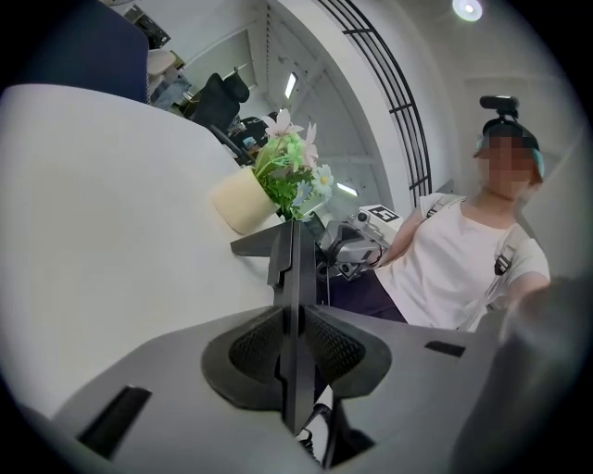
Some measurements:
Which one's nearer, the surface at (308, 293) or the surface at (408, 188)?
the surface at (308, 293)
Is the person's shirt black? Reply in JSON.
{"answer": "no"}
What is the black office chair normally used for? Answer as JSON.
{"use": "sitting on"}
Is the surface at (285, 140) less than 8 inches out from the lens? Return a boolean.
true
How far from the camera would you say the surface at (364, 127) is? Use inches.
70.2 inches
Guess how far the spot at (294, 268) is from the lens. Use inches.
4.5 inches
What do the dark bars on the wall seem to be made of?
They seem to be made of metal.
